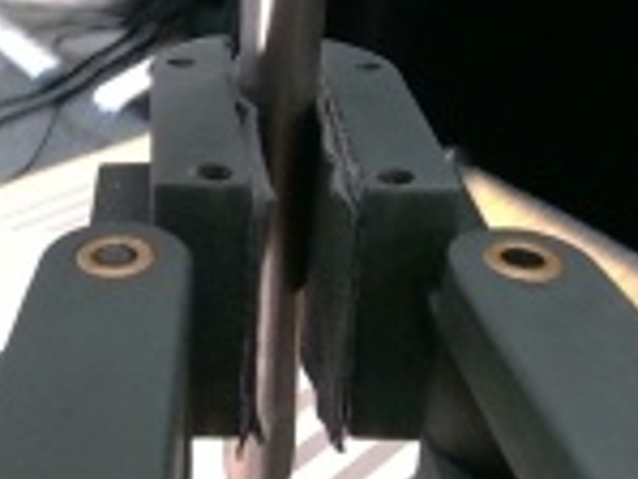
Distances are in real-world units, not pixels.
The vector from the point at 627,194 to the point at 143,66 has a length of 51.6 inches.
In the real scene, the point at 49,207 and the point at 396,404 are separated by 20.2 inches, point to point.
From where the picture was taken, the point at 143,66 is about 81.3 inches away.
The distance from the camera to the point at 396,425 comes out to 3.5 inches.
How much farther the point at 627,194 is than the point at 49,207 from the camera: 18.0 inches.
A string stretched from the point at 396,425 to the point at 241,297 would measure 0.8 inches.
